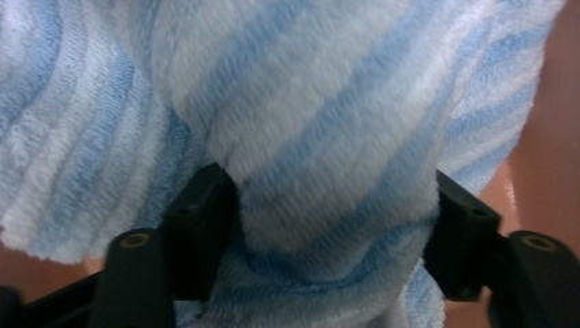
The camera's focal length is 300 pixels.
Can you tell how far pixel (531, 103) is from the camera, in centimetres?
11.5 centimetres
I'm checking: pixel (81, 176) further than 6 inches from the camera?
No
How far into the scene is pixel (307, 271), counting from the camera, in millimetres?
79 millimetres
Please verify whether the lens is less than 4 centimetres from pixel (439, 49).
No
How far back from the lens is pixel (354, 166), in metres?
0.085 metres
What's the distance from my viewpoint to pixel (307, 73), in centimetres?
8.4 centimetres
